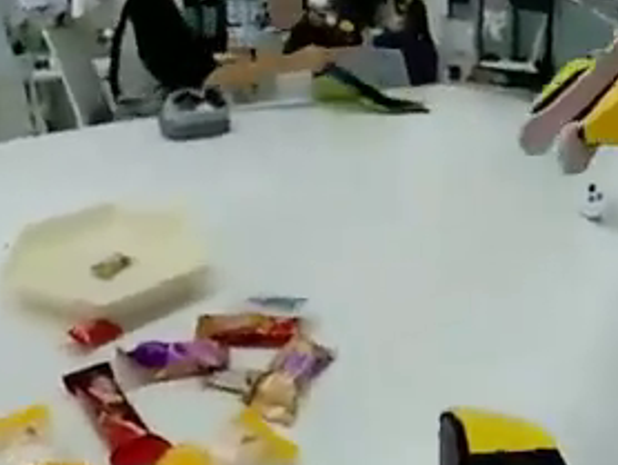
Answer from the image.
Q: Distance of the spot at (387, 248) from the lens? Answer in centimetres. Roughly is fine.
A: 54 centimetres.
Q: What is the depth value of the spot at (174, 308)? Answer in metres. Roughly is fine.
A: 0.40 metres.
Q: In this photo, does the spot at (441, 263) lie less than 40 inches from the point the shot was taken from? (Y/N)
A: Y.
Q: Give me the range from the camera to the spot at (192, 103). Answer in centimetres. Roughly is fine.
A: 98 centimetres.
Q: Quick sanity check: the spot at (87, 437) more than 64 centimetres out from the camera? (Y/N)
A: N.
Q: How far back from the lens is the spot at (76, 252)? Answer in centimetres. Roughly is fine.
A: 46 centimetres.
